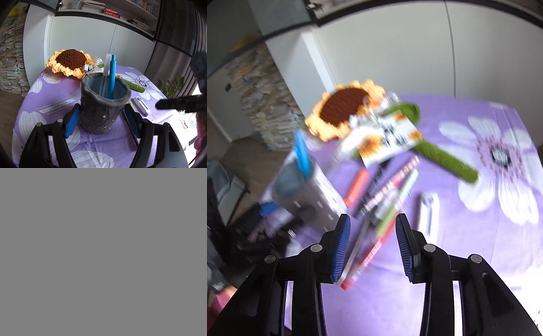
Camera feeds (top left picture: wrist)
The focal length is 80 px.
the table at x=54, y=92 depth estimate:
195 mm
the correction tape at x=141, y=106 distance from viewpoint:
216 mm
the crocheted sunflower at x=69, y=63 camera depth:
256 mm
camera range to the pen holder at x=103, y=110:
87 mm
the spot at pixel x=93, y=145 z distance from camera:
113 mm
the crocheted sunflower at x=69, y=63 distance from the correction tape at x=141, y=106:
277 mm
